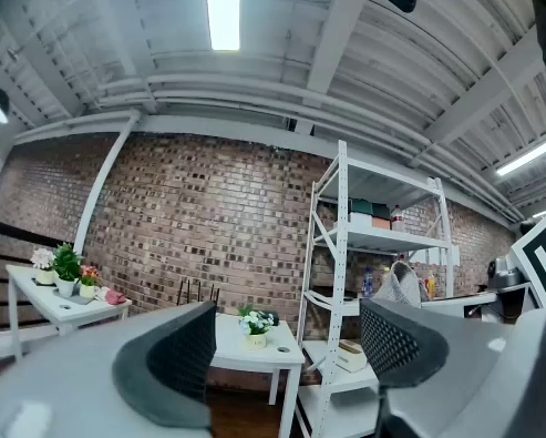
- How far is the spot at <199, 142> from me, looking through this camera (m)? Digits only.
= 1.62
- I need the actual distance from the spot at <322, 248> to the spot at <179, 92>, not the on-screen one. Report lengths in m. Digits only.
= 2.05
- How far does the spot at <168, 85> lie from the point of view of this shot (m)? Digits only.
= 1.49
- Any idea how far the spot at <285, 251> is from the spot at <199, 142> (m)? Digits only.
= 1.40
